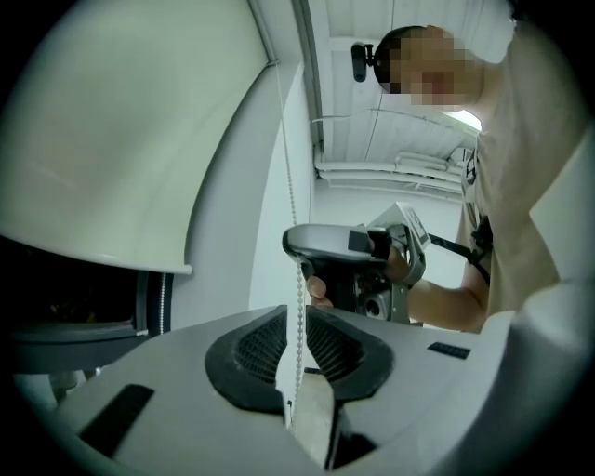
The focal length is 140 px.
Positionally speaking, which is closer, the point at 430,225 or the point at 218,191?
the point at 218,191

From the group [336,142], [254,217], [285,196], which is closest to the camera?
[254,217]

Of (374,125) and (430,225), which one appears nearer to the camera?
(374,125)

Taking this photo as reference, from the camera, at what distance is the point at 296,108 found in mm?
540

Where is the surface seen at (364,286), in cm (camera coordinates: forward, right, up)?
(14.4, 7.2, -5.5)

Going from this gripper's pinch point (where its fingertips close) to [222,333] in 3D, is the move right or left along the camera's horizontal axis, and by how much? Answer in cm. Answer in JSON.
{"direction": "left", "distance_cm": 5.0}

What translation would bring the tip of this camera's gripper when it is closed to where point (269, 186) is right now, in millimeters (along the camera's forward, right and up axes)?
(195, -79, 170)

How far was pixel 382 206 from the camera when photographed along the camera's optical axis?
1835 millimetres

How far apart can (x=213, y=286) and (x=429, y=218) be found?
2.609m

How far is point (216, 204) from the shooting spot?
304 millimetres

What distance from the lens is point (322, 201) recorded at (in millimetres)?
1978

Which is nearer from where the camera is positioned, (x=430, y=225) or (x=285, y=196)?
(x=285, y=196)

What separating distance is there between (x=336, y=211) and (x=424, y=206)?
1.434 meters

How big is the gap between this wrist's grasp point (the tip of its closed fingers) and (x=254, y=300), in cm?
18.0

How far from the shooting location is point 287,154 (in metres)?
0.437

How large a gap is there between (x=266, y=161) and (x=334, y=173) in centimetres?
167.3

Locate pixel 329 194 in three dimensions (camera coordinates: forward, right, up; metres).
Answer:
(1.989, 0.431, 0.631)

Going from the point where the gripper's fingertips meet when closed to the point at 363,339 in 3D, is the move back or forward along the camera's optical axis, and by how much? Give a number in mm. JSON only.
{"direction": "back", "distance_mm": 54}

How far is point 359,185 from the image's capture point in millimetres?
1920

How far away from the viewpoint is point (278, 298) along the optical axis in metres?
0.378

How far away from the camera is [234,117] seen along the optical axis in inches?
16.00

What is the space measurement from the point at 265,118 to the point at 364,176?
166.5 centimetres

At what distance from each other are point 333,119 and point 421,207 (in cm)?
179.2

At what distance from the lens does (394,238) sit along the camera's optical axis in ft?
0.450

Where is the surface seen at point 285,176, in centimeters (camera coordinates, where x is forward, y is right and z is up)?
(42.8, -4.6, 19.8)

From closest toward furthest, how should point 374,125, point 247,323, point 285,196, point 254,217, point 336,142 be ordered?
1. point 247,323
2. point 254,217
3. point 285,196
4. point 374,125
5. point 336,142

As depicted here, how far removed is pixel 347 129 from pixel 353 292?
6.429 ft
